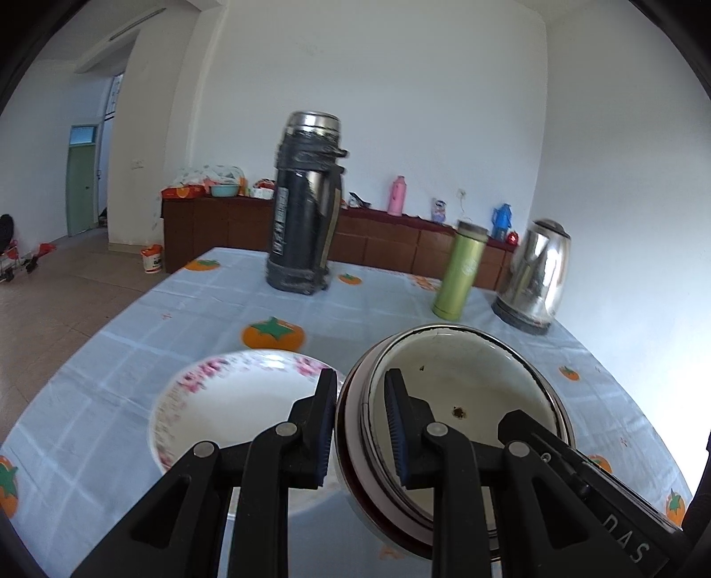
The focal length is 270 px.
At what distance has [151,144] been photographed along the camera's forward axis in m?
2.040

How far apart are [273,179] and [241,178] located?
0.323 metres

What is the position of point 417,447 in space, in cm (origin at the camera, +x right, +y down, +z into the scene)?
(1.7, 4.1, 7.1)

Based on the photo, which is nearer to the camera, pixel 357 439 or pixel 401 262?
pixel 357 439

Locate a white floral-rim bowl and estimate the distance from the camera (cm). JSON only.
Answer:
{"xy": [231, 400], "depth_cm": 23.4}

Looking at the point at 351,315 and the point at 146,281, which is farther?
the point at 146,281

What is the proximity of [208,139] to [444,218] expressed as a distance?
99.12 inches

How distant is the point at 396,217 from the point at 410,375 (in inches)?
86.86

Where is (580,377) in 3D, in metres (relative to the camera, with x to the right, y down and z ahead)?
(0.423, 0.135, 0.379)

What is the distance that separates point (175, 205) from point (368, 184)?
181.7 centimetres

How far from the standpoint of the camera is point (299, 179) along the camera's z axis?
413 mm

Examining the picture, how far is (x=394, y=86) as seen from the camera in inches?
74.21

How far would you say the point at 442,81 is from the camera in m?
1.821

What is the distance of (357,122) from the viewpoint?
2.060 meters

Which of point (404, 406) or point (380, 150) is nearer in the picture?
point (404, 406)

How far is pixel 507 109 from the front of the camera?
6.114 feet

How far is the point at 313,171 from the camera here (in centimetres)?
40.8

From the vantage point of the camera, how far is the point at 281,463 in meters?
0.065
